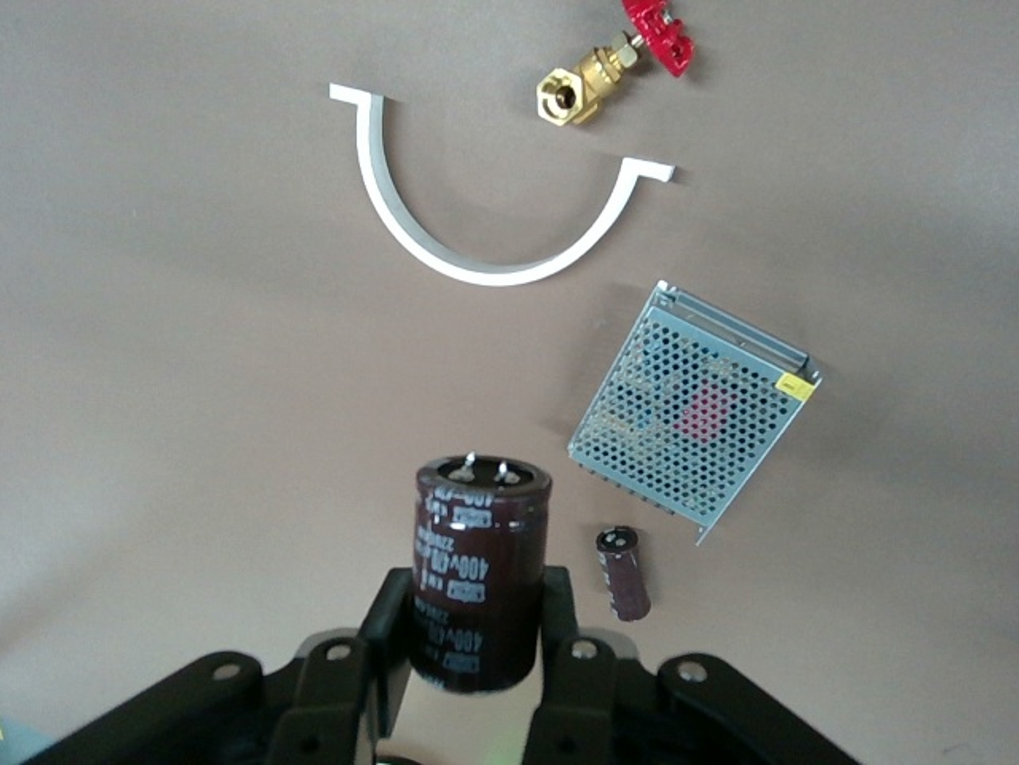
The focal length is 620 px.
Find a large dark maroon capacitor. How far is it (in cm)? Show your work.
Position in the image: (483, 506)
Opposite edges: (465, 692), (486, 456)
Apparent span = sqrt((486 - 465)^2 + (692 - 456)^2) = 237 px
True span: about 5.1 cm
Distance = focal length * true span / apparent span = 620 * 5.1 / 237 = 13.3 cm
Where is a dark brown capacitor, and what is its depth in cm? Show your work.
Position in the image: (616, 542)
Opposite edges: (614, 528), (631, 620)
Apparent span = sqrt((631 - 614)^2 + (620 - 528)^2) = 94 px
True span: about 6.7 cm
Distance = focal length * true span / apparent span = 620 * 6.7 / 94 = 44.2 cm
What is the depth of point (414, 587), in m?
0.141
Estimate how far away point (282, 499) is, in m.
0.513
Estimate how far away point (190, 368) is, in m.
0.483
